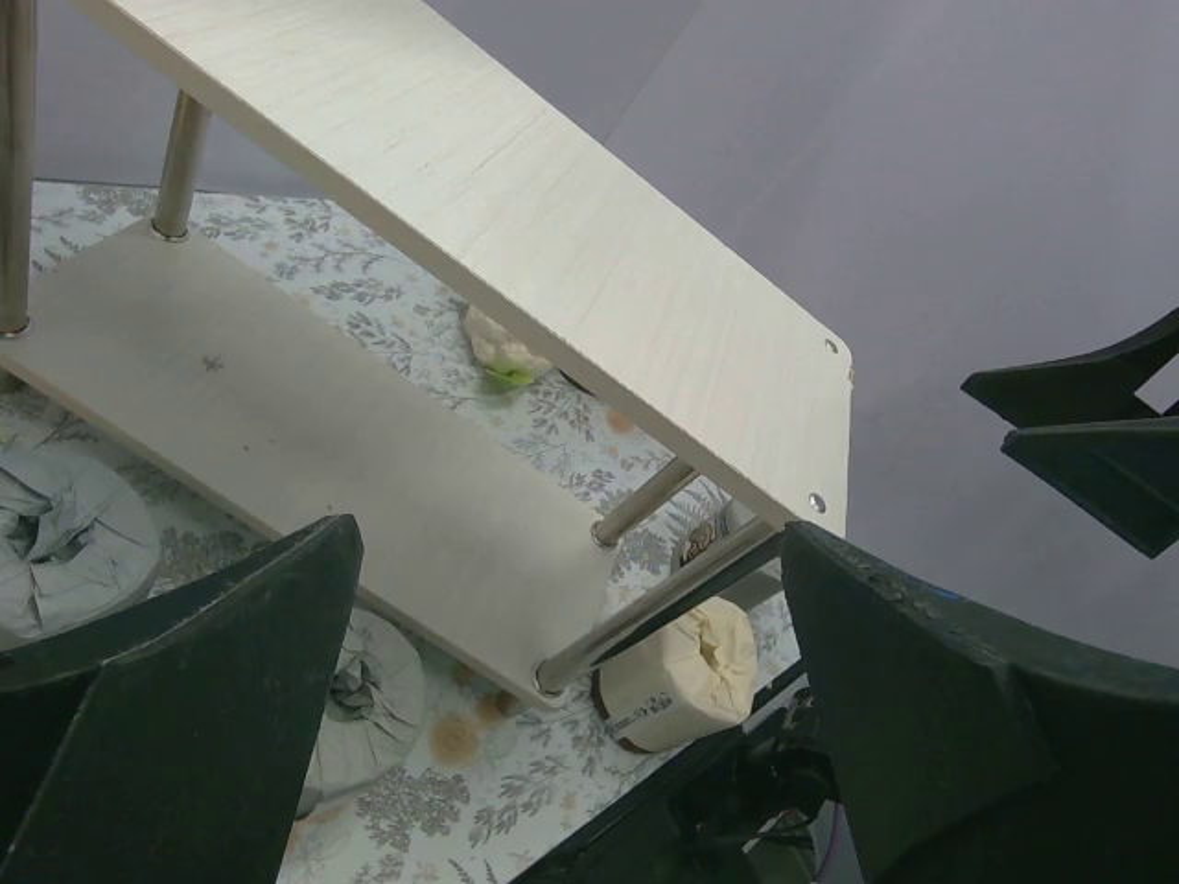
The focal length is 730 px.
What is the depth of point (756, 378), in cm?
41.2
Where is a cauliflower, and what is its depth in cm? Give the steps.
Location: (501, 354)
Edge pixels: (462, 325), (533, 378)
Size in the image = √((533 − 462)² + (378 − 325)²) = 89 px
Physical size ≈ 10.1 cm
Distance = focal length × physical size ÷ size in the image = 730 × 10.1 ÷ 89 = 82.8 cm
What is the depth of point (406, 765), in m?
0.534
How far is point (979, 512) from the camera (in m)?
0.767
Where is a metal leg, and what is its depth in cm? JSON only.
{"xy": [190, 120], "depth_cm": 51.6}
